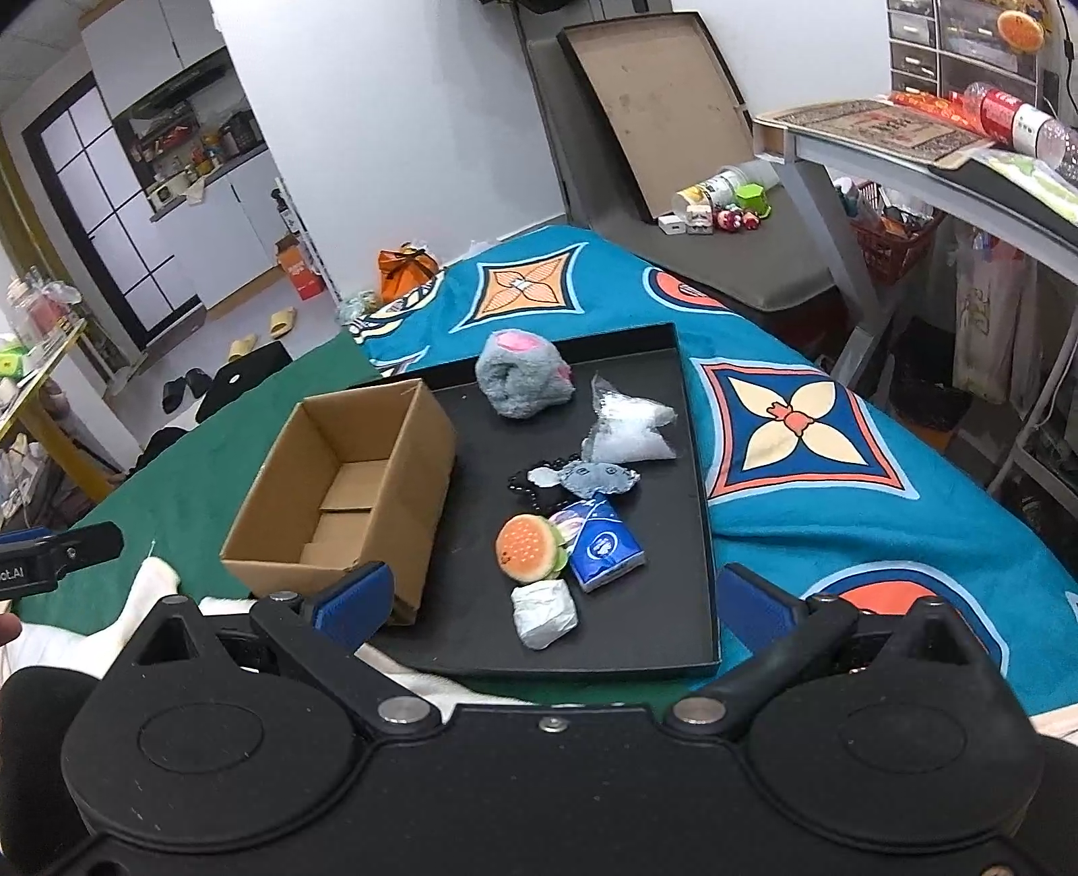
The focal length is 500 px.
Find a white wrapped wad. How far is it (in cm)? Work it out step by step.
Location: (543, 613)
Opposite edges: (513, 622), (575, 607)
Size in the image = √((575 - 513)² + (622 - 607)²) = 64 px
Real size ≈ 4.5 cm
Depth = focal length · real size / size in the image = 500 · 4.5 / 64 = 35.2 cm
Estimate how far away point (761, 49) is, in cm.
68.8
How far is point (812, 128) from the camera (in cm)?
33.7
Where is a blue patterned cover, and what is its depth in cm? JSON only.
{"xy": [843, 471], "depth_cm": 37.3}
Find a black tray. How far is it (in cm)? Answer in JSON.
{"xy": [647, 646], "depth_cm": 32.5}
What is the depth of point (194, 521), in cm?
55.5
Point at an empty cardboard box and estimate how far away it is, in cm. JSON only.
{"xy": [350, 498], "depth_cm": 48.4}
